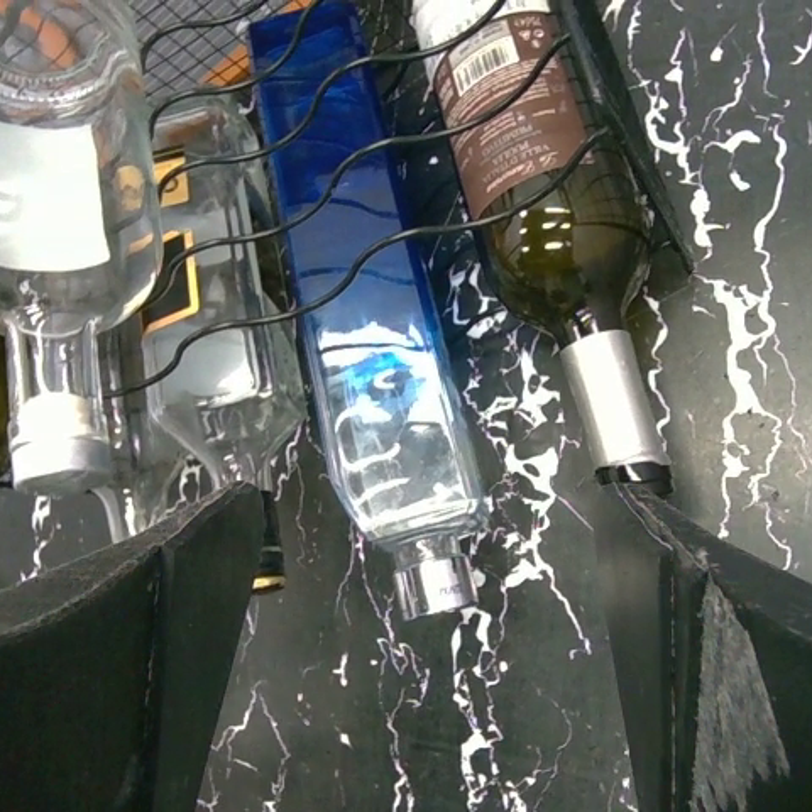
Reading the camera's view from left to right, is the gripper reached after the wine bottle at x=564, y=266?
No.
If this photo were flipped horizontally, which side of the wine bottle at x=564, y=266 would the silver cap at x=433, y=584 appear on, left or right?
Right.
